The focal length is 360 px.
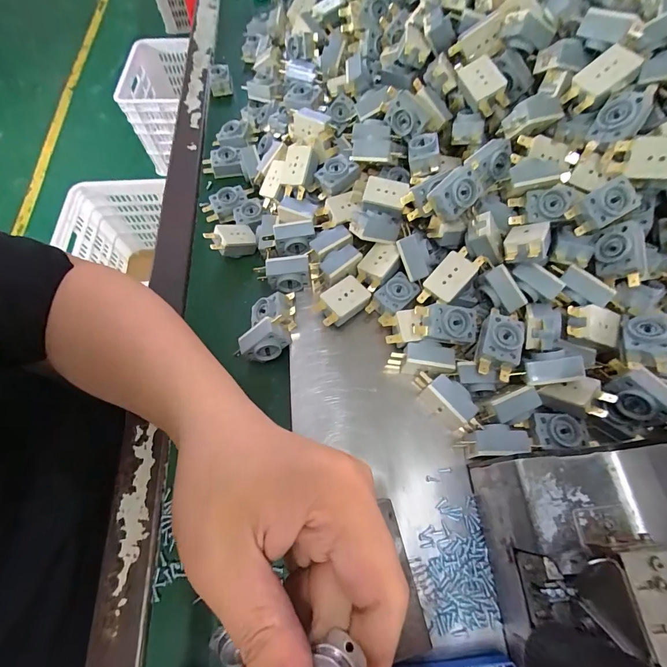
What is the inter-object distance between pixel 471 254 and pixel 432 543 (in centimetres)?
21.8

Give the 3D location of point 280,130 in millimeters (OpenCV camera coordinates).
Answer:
(-59, -227, 398)

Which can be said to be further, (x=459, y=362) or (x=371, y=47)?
(x=371, y=47)

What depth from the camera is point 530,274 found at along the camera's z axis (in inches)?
10.86

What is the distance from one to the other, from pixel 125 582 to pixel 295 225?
302 mm

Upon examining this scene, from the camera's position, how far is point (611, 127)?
0.267 metres

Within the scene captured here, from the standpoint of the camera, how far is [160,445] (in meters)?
0.285

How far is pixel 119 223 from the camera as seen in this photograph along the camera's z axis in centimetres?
122.6

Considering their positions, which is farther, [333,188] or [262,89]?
[262,89]

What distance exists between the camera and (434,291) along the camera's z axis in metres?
0.286

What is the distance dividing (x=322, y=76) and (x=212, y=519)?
0.450 m

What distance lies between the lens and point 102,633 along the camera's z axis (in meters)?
0.236

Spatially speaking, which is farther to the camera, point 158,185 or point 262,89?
point 158,185

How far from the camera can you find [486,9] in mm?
336

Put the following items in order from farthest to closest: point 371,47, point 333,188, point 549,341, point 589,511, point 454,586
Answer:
1. point 371,47
2. point 333,188
3. point 549,341
4. point 454,586
5. point 589,511

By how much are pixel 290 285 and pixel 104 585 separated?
0.848ft

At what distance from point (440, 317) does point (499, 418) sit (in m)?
0.082

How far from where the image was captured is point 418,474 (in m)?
0.259

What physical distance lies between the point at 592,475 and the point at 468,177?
0.217 meters

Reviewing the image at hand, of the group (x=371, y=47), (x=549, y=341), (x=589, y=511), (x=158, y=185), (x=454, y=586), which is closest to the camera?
(x=589, y=511)

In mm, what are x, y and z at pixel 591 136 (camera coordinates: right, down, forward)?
(202, -155, 278)

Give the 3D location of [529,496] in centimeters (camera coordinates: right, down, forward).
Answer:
(10.1, 8.4, 18.3)

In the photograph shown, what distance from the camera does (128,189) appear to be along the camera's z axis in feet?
3.603
